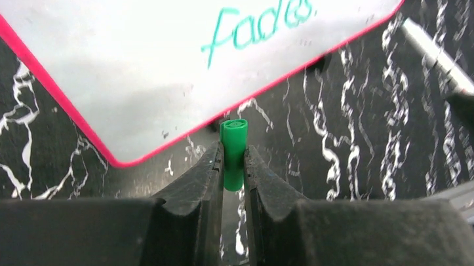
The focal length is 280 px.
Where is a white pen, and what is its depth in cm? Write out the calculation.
Position in the image: (438, 58)
Edge pixels: (402, 24), (473, 94)
Size in the image = sqrt((473 - 402)^2 + (94 - 24)^2) = 100 px
Real size ≈ 6.6 cm
Depth = focal length * real size / size in the image = 280 * 6.6 / 100 = 18.5 cm
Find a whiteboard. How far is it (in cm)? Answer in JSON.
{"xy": [153, 39], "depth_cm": 17.6}
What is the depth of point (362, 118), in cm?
41.3
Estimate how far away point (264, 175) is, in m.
0.100
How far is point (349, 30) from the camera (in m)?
0.350
